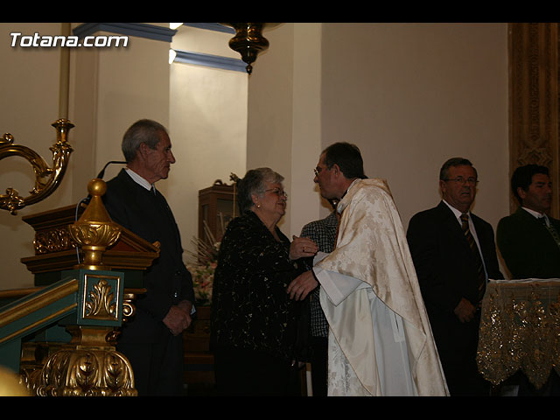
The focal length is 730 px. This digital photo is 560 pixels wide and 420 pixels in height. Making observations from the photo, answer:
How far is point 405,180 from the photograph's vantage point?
19.2 ft

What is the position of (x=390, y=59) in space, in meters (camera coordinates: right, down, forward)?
(0.90, -1.22, 5.94)

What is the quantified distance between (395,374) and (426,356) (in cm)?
18

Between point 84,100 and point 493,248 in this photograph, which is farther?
point 84,100

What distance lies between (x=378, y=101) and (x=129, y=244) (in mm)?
3624

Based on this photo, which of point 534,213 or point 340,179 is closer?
point 340,179

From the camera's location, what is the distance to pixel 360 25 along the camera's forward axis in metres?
5.85

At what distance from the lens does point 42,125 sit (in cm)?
759

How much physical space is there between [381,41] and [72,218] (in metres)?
3.94

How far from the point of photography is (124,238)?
258cm

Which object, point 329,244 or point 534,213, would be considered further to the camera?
point 534,213

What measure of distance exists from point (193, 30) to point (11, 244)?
4357mm

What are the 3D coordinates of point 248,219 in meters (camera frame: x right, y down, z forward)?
(-0.18, 0.05, 4.04)

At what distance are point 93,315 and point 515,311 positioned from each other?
2.55 metres

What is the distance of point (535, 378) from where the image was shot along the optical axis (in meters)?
3.88

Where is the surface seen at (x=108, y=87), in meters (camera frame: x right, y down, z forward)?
(-1.87, -1.34, 7.95)

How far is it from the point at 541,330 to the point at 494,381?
0.37m

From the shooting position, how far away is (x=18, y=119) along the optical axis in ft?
24.6

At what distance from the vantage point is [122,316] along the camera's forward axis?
2.26m

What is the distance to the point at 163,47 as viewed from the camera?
8398mm

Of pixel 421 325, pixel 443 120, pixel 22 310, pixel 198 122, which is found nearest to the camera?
pixel 22 310

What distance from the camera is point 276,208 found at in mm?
4125

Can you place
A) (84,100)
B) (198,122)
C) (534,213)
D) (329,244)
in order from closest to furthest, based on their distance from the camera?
(329,244) < (534,213) < (84,100) < (198,122)
